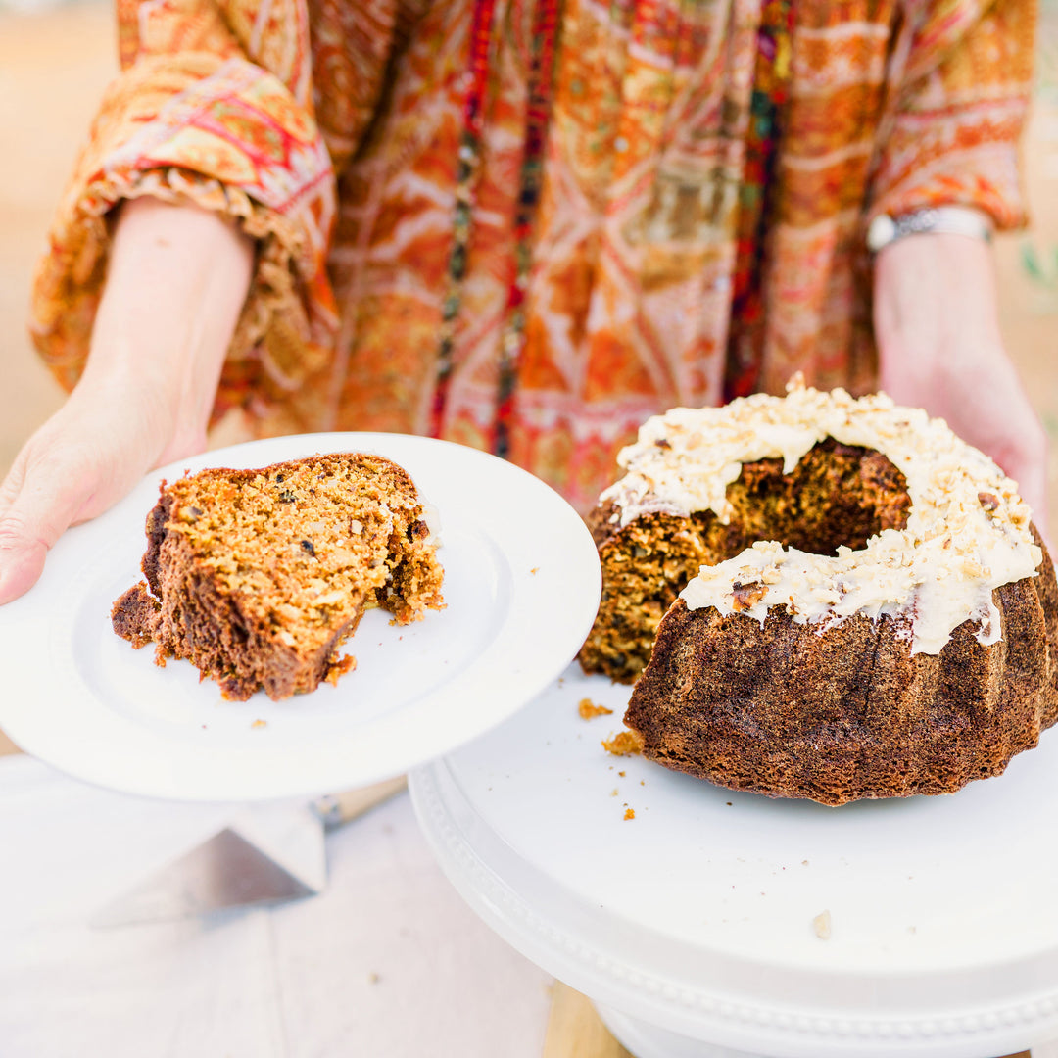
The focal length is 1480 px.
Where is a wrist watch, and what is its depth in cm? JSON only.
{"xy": [929, 225], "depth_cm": 71.2}
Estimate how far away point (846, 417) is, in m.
0.587
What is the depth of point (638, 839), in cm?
50.6
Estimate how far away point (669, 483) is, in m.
0.570
